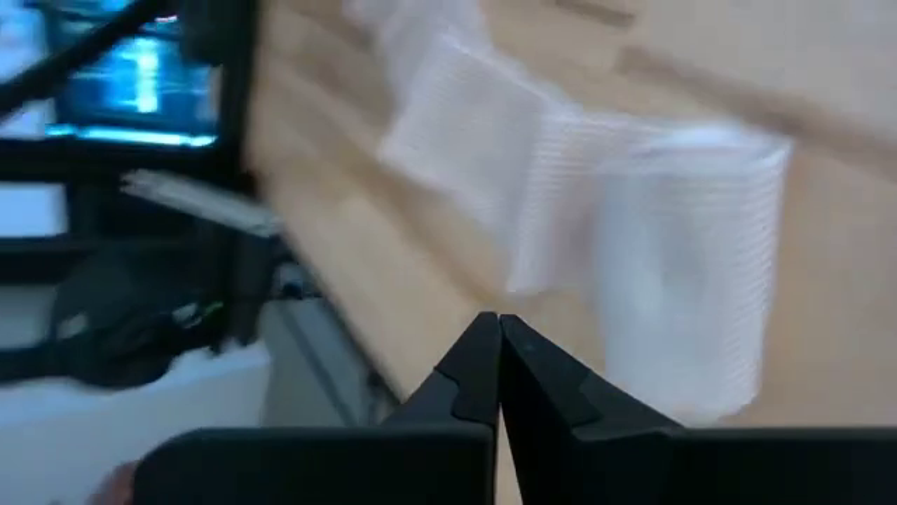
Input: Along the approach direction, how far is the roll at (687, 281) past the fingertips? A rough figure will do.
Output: 2 in ahead.
